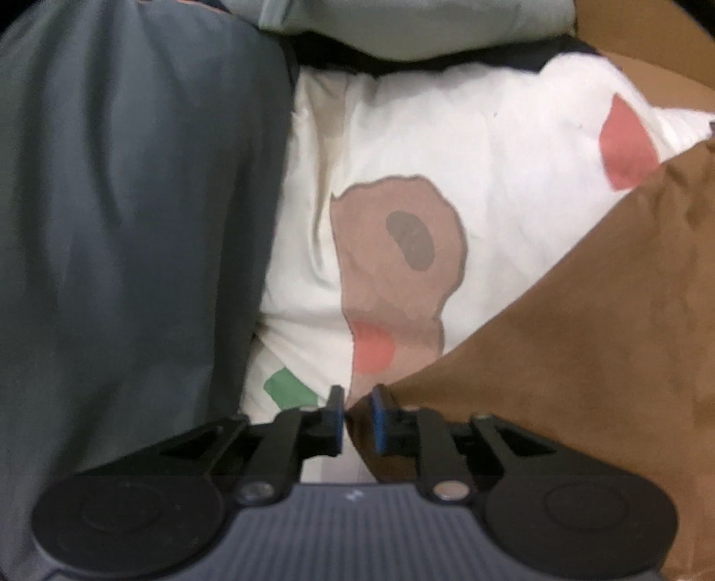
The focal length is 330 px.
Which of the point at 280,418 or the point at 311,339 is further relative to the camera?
the point at 311,339

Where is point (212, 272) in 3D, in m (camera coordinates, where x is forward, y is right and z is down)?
(0.165, -0.079, -0.022)

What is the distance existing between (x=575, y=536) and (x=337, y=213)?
178 millimetres

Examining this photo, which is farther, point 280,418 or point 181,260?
point 181,260

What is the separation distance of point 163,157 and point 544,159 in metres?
0.193

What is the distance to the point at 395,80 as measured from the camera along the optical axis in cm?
19.1

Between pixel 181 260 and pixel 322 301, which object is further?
pixel 322 301

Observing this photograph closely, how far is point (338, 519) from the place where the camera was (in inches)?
2.00

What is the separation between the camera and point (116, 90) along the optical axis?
99mm

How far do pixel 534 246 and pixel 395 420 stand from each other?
112mm

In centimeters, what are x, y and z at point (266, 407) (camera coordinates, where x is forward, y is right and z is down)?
(21.1, -6.2, 6.4)

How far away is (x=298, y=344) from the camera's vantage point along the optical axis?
206mm

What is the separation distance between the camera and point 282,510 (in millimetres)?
52

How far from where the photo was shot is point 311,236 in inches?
7.20

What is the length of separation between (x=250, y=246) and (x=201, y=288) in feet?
0.125

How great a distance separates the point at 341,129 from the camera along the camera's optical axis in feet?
0.623

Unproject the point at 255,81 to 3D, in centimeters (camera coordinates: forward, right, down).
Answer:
(14.8, -5.8, -13.2)

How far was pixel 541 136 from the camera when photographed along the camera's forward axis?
0.142m

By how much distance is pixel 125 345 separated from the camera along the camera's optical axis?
14.0 centimetres

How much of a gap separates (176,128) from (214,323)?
4.34 inches

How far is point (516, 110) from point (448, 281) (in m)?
0.112
